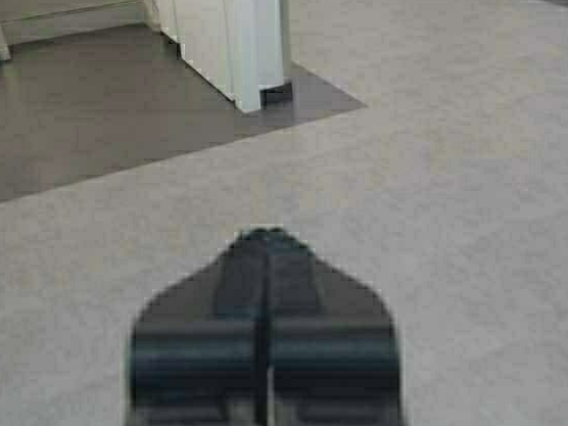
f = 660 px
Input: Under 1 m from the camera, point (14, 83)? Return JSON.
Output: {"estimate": false}
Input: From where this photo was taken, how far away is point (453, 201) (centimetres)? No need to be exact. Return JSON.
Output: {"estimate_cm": 220}
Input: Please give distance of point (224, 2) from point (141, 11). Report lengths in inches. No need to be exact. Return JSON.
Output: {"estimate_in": 63}
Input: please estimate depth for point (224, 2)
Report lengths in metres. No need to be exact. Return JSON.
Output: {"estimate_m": 2.80}
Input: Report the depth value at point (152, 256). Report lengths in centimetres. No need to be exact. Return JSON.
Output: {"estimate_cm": 204}
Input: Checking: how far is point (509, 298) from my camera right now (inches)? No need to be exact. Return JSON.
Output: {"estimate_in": 70}
